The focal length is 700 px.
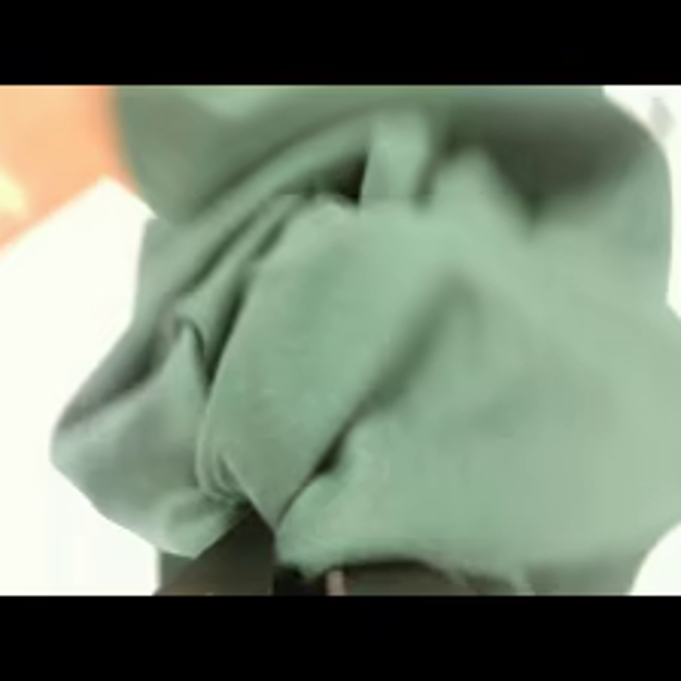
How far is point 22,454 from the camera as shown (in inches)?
13.74

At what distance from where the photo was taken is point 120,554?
1.028ft

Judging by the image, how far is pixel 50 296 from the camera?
0.371 metres

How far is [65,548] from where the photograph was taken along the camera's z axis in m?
0.324

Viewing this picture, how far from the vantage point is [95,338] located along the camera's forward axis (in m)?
0.352

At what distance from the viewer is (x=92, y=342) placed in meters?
0.352

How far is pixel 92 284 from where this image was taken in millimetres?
365

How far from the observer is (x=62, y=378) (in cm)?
35.1
